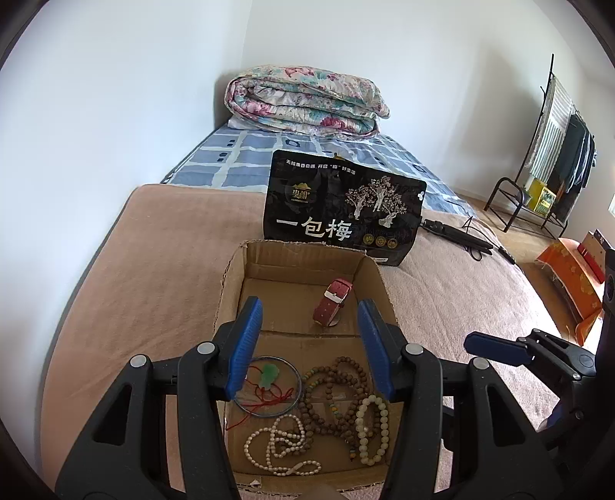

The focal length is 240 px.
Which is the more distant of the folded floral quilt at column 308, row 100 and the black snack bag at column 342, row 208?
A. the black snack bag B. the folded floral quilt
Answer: B
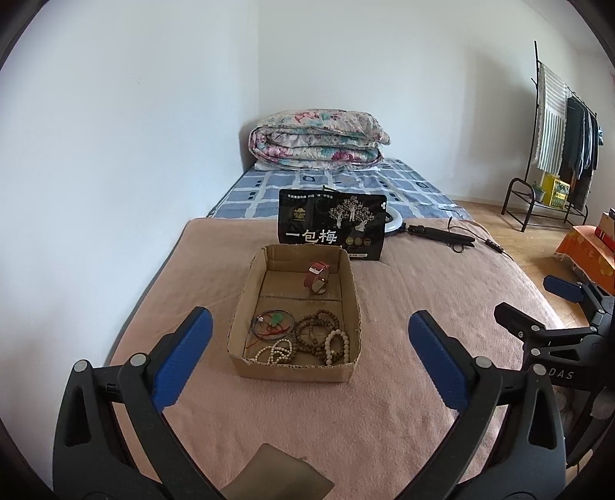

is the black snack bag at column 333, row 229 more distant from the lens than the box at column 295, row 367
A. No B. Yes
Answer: B
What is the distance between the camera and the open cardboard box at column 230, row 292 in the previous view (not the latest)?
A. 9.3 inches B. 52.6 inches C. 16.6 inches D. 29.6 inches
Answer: A
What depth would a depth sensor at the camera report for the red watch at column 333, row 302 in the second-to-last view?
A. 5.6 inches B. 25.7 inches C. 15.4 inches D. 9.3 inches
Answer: D
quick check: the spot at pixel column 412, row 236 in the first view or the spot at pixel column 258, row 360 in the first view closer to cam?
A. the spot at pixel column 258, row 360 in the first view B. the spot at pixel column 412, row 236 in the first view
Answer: A
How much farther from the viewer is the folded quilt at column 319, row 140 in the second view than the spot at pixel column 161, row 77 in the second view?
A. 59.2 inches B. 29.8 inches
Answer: B
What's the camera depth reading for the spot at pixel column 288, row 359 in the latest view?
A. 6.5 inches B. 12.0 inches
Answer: B
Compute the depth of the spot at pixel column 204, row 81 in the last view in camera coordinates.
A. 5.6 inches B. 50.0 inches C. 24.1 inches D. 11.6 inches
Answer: C
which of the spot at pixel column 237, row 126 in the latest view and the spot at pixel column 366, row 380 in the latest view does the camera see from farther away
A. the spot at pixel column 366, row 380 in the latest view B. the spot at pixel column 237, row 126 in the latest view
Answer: B
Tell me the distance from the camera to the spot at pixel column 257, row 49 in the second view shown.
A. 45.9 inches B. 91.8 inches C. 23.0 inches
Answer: A
